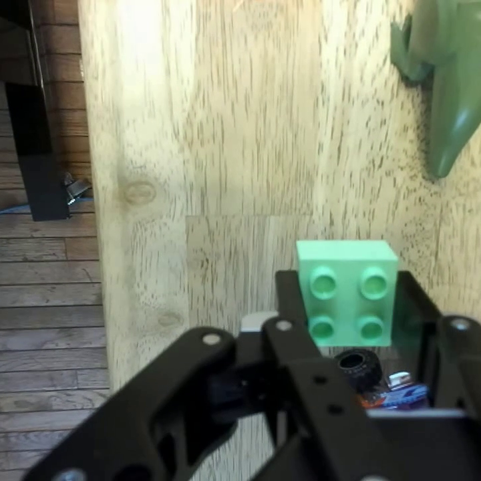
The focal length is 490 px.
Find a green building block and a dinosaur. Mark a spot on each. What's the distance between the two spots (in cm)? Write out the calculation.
Green building block: at (351, 294), depth ≈ 15.9 cm
Dinosaur: at (468, 73), depth ≈ 19.0 cm
Offset across the image ≈ 9.7 cm
Depth offset = 19.0 − 15.9 = 3.1 cm
Total distance = √(offset across the image² + depth offset²) = √(9.7² + 3.1²) = 10.2 cm
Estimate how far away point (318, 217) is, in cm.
25.1
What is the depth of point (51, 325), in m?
1.243
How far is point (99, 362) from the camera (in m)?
1.285
